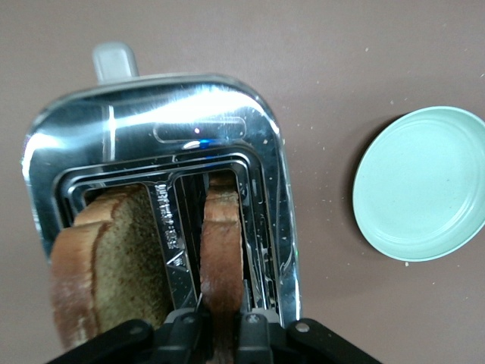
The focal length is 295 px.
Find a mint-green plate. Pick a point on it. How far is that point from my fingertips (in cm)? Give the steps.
Where the fingertips would meet: pixel (227, 296), depth ≈ 16.4 cm
Mint-green plate: pixel (421, 185), depth ≈ 38.2 cm
Ahead = object depth - fingertip depth = 38.2 - 16.4 = 21.8 cm
Right of the fingertips ≈ 24.1 cm
Down from the fingertips ≈ -6.2 cm
Straight-line distance = √(ahead² + right² + down²) = √(21.8² + 24.1² + (-6.2)²) = 33.1 cm
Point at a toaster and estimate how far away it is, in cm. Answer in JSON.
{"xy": [164, 145], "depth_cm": 16.1}
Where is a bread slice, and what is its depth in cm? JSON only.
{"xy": [223, 250], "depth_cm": 13.0}
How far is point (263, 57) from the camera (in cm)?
33.1
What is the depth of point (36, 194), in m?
0.162
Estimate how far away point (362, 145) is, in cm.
36.7
